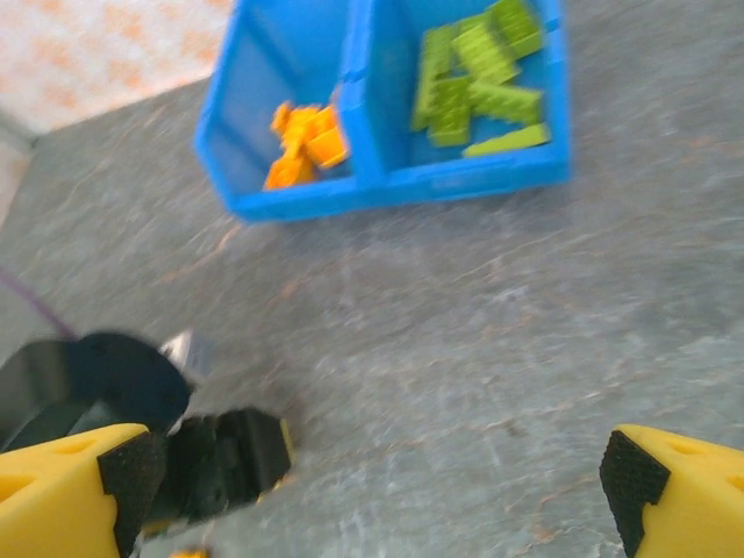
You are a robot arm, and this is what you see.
Prompt: Which side would I find the small green brick at pixel <448, 130> on relative to my fingers, left or right?
A. right B. left
Response: A

Prompt: Which direction, left or right, aligns the end effector with the orange lego at pixel <327, 145>?
A. right B. left
Response: B

Prompt: How far does the arm still need to advance before the fingertips are even with the orange lego at pixel <327, 145>?
A. 190 mm B. 756 mm C. 95 mm D. 379 mm
Response: D

Prompt: After a 900 mm push forward along its pointing axis, is the end effector still shy of the small green brick at pixel <448, 130>?
A. No B. Yes
Response: A

